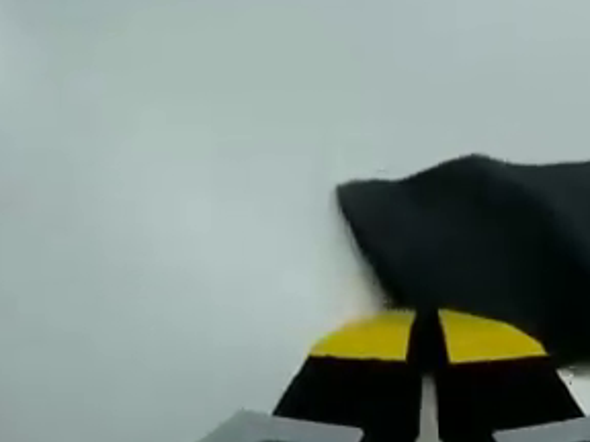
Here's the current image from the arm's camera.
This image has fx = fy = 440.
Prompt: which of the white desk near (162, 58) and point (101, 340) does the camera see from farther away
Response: white desk near (162, 58)

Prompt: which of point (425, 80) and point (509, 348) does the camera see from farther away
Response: point (425, 80)

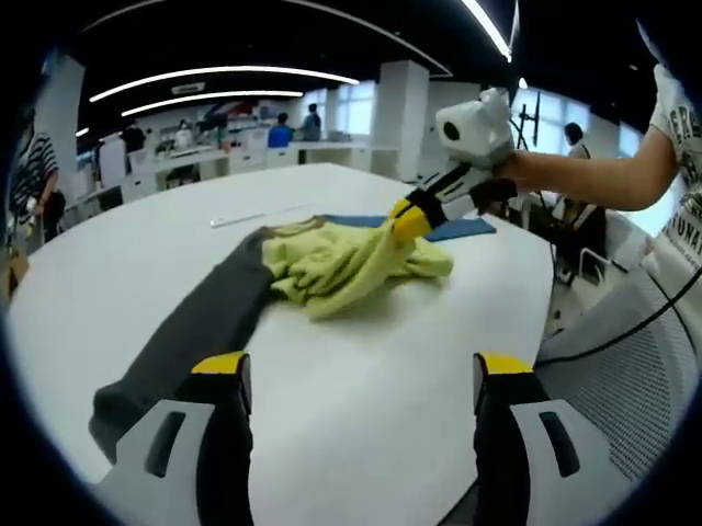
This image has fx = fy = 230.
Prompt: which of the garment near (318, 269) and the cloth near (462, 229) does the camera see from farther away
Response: cloth

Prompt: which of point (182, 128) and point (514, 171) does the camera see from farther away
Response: point (182, 128)

